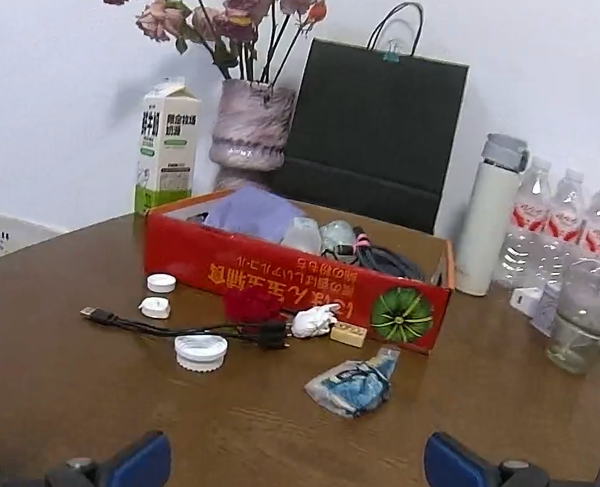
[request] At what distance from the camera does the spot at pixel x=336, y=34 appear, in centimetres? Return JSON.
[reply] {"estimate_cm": 77.0}
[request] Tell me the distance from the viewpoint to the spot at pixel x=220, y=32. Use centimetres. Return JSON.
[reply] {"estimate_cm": 64.3}
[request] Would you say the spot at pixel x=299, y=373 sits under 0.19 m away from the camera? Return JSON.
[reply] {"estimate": false}
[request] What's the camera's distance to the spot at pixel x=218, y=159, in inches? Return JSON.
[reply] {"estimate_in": 30.0}
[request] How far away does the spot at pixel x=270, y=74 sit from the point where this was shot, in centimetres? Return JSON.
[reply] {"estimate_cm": 72.4}
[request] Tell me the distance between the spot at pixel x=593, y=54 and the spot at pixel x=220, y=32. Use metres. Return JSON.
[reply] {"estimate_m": 0.599}
